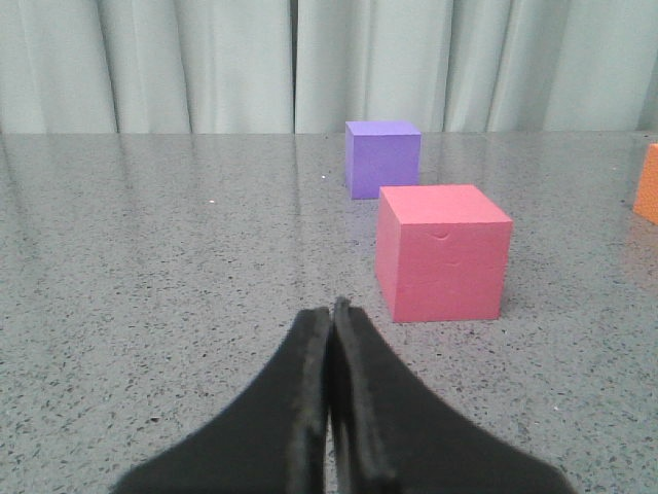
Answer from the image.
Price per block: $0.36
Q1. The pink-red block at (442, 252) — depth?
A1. Roughly 27cm.

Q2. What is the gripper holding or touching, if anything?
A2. The gripper doesn't appear to be holding or touching anything.

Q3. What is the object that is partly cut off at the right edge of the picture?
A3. An orange block

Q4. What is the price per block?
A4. $0.36

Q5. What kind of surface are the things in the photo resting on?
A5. A grey speckled surface

